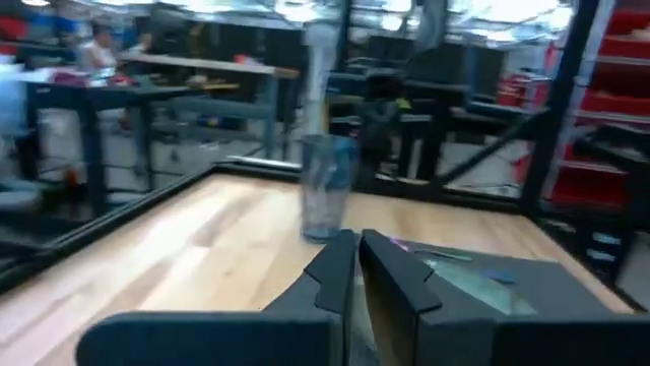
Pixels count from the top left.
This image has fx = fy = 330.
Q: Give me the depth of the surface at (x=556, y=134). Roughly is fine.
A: 26 in.
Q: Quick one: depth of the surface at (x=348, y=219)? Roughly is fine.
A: 24 in.
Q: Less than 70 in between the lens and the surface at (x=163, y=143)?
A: No.
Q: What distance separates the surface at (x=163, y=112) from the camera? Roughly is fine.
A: 140 in.
